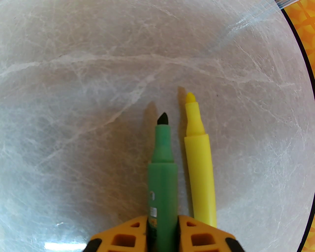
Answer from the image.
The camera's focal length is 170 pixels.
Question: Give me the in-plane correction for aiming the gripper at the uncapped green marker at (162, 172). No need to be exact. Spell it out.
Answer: left: zero centimetres / up: three centimetres

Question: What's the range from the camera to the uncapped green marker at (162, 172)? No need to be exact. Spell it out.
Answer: eight centimetres

